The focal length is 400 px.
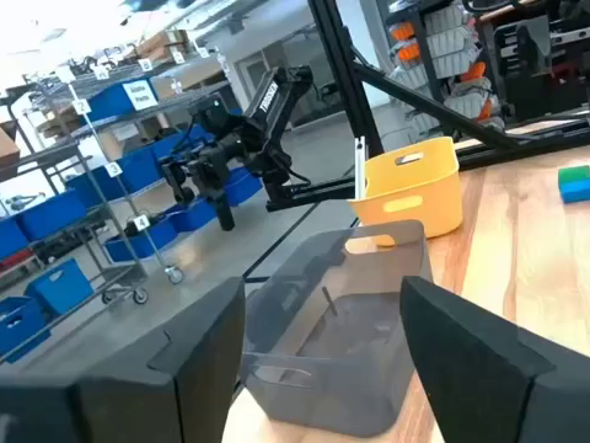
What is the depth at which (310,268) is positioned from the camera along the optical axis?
0.447 metres

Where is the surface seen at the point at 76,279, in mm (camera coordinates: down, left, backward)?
(411, 1535, -2727)

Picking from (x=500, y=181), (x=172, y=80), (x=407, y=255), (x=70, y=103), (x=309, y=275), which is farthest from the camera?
(x=172, y=80)

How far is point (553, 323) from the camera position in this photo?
1.025 feet

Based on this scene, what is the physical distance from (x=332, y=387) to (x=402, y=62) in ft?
8.359

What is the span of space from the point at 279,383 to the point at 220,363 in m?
0.233

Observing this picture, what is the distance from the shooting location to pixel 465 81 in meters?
2.780

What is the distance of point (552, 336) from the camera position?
0.301 m

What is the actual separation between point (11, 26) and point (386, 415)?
4404 millimetres

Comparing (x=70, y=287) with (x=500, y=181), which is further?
(x=70, y=287)

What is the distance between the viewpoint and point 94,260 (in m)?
3.138

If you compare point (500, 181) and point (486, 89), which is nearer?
point (500, 181)

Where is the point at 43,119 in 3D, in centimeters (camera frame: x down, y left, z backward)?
(-79.8, 198.0, -304.1)

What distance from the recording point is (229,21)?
13.215 ft

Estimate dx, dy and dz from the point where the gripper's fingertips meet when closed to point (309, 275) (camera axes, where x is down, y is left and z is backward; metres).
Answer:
(0.041, -0.008, -0.336)

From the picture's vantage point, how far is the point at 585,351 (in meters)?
0.280

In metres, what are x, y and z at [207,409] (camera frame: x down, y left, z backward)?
(0.034, 0.016, -0.070)

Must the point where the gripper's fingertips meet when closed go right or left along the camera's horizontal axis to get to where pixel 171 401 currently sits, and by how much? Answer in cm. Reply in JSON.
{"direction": "left", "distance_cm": 2.4}

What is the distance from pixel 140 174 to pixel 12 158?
33.21 inches

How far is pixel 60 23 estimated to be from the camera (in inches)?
142.60

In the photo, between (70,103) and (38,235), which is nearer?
(38,235)

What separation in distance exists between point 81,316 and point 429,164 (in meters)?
3.163

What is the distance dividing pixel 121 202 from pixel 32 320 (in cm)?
114.8

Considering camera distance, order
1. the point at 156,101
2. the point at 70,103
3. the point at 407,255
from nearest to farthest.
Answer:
the point at 407,255, the point at 70,103, the point at 156,101

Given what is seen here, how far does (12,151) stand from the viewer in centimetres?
251.3

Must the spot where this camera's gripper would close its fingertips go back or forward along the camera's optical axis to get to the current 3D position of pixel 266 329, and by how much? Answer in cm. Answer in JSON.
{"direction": "forward", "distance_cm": 27.5}

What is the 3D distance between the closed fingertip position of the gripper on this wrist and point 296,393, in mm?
210
